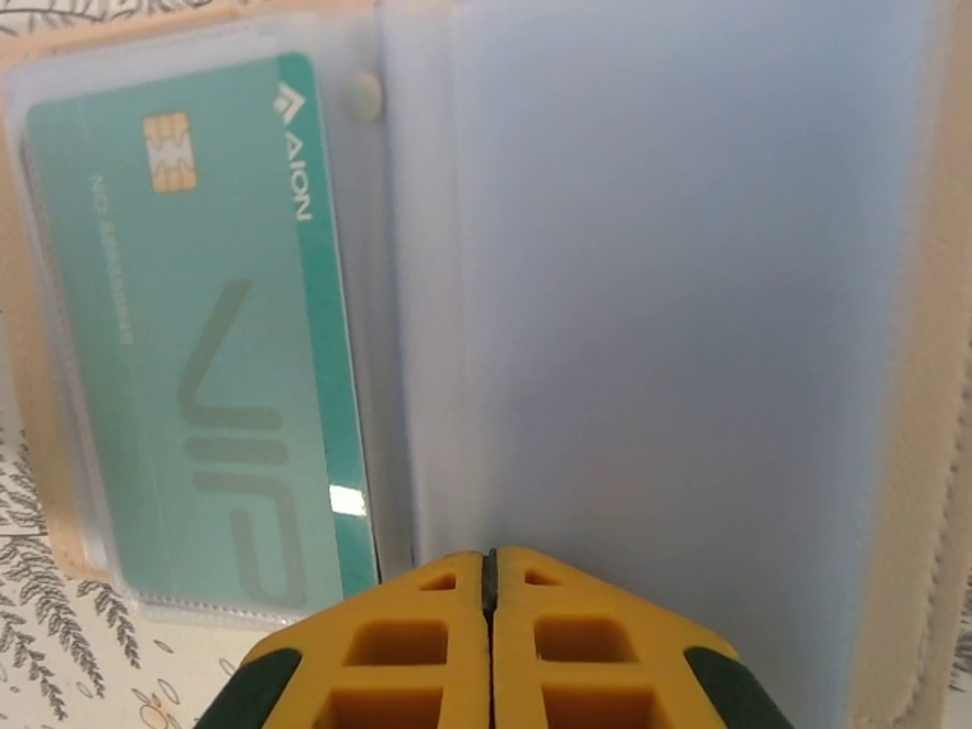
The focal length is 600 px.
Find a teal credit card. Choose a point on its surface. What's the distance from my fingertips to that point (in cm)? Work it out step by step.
Where the fingertips would meet: pixel (491, 581), depth ≈ 9.4 cm
Teal credit card: pixel (184, 186), depth ≈ 9.7 cm
Forward = object depth - fingertip depth = 9.7 - 9.4 = 0.3 cm
Right of the fingertips ≈ -5.0 cm
Down from the fingertips ≈ -6.3 cm
Total distance = √(forward² + right² + down²) = √(0.3² + (-5.0)² + (-6.3)²) = 8.0 cm
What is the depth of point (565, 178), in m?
0.080
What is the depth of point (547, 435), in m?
0.090
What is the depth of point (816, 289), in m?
0.073
